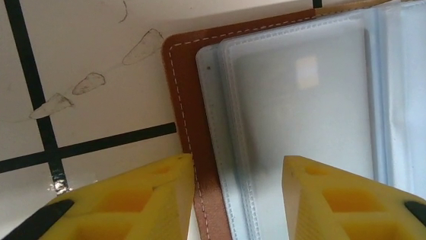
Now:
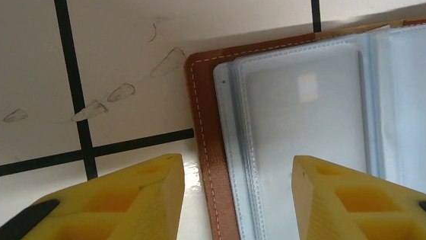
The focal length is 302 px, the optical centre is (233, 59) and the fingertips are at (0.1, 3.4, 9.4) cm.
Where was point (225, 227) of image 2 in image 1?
[215, 230]
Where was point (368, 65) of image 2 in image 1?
[376, 44]
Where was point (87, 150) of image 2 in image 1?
[51, 151]
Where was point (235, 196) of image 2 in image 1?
[225, 196]
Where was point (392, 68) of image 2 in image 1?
[402, 47]
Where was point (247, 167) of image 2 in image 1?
[238, 164]
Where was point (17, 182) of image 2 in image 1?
out of view
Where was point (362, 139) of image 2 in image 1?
[368, 129]
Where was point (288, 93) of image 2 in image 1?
[284, 79]
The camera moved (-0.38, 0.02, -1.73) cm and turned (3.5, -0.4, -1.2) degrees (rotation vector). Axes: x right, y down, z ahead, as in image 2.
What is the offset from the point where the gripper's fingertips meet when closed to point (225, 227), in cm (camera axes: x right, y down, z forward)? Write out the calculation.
Same point in image 1: (215, 230)
Lens distortion: small
Corrected for the turn = (215, 230) rotated by (-3.5, 0.4, 1.2) degrees = (213, 255)
Parallax in y = 255 − 227 = 28 px
Pixels from centre = 255 − 59 = 196 px
Depth = (focal length × move down − pixels from centre × move ahead) ÷ parallax = (302 × 0.02 − 196 × (-1.73)) ÷ 28 = (6.04 − (-339.08)) ÷ 28 = 345.12 ÷ 28 = 12.3 cm
Right of the camera = (x − centre x) × depth ÷ focal length = (225 − 233) × 12.3 ÷ 302 = -0.3 cm
Down from the camera = (y − centre y) × depth ÷ focal length = (227 − 59) × 12.3 ÷ 302 = 6.8 cm
From the fingertips = (right, down, depth) − fingertips = (-0.3, 6.8, 12.3) − (0.1, 3.4, 9.4) = (-0.4, 3.4, 2.9) cm
Between the fingers? no
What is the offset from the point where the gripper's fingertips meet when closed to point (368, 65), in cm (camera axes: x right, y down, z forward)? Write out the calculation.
Same point in image 1: (376, 44)
Lens distortion: small
Corrected for the turn = (376, 44) rotated by (-3.5, 0.4, 1.2) degrees = (379, 65)
Parallax in x = 379 − 368 = 11 px
Pixels from centre = 379 − 233 = 146 px
Depth = (focal length × move right − pixels from centre × move ahead) ÷ parallax = (302 × (-0.38) − 146 × (-1.73)) ÷ 11 = (-114.76 − (-252.58)) ÷ 11 = 137.82 ÷ 11 = 12.5 cm
Right of the camera = (x − centre x) × depth ÷ focal length = (368 − 233) × 12.5 ÷ 302 = 5.6 cm
Down from the camera = (y − centre y) × depth ÷ focal length = (65 − 59) × 12.5 ÷ 302 = 0.2 cm
From the fingertips = (right, down, depth) − fingertips = (5.6, 0.2, 12.5) − (0.1, 3.4, 9.4) = (5.5, -3.2, 3.1) cm
Between the fingers? no
